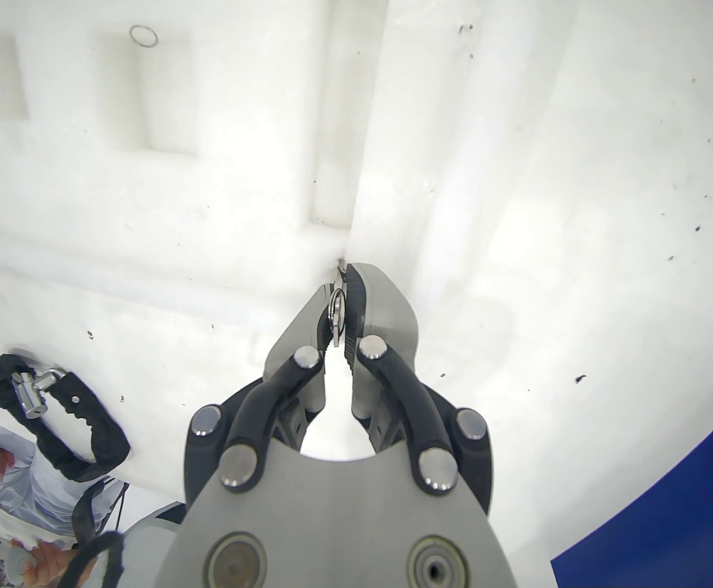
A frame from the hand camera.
Between the point at (577, 518) and the key at (337, 313), the one more in the foreground is the key at (337, 313).
Looking through the camera, the point at (387, 554) is about 4.6 centimeters away.
The point at (241, 210) and the point at (306, 14) differ in depth, and the closer of them is the point at (306, 14).
The estimated distance from the point at (346, 43) to the point at (545, 204) is 12.0 centimeters.
The estimated depth of the point at (545, 204) from the camera is 13.2 centimeters.
